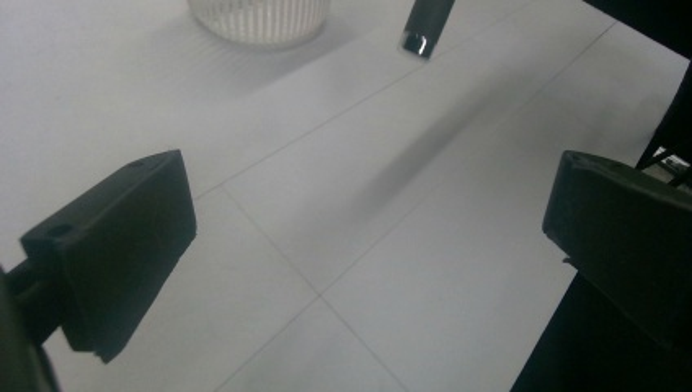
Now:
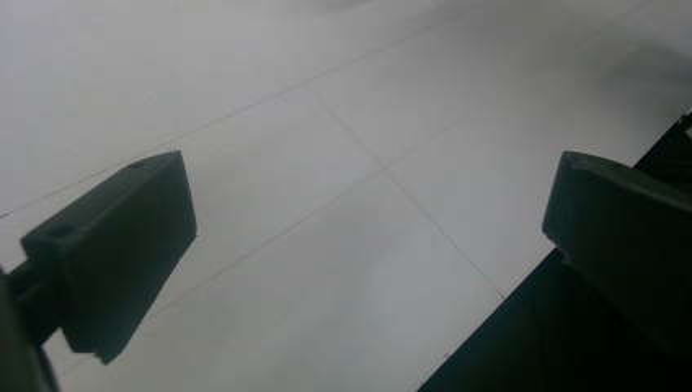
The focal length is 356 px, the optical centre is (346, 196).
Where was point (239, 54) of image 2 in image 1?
[136, 153]
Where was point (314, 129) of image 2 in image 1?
[232, 251]
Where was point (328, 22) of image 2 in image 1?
[250, 100]
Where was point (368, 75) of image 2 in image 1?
[297, 168]
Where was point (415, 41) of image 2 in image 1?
[351, 117]
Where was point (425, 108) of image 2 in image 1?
[365, 205]
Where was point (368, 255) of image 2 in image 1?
out of view
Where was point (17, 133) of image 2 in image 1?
out of view
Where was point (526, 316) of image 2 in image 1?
out of view
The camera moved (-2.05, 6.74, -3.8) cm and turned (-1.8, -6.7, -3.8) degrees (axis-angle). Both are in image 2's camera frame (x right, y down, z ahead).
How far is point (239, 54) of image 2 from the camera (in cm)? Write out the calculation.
Match in image 1: (136, 153)
Lens distortion: small
With the camera's turn undone = (136, 153) rotated by (1.8, 6.7, 3.8) degrees = (191, 133)
Disparity in y = 133 − 54 = 79 px
Pixels from centre = 133 − 196 = -63 px
Depth = (focal length × move down − pixels from centre × move ahead) ÷ disparity = (356 × 6.74 − (-63) × (-3.8)) ÷ 79 = (2399.44 − 239.4) ÷ 79 = 2160.04 ÷ 79 = 27.3 cm
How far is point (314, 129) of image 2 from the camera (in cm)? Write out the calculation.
Match in image 1: (232, 251)
Lens distortion: small
With the camera's turn undone = (232, 251) rotated by (1.8, 6.7, 3.8) degrees = (274, 232)
Disparity in y = 232 − 129 = 103 px
Pixels from centre = 232 − 196 = 36 px
Depth = (focal length × move down − pixels from centre × move ahead) ÷ disparity = (356 × 6.74 − 36 × (-3.8)) ÷ 103 = (2399.44 − (-136.8)) ÷ 103 = 2536.24 ÷ 103 = 24.6 cm
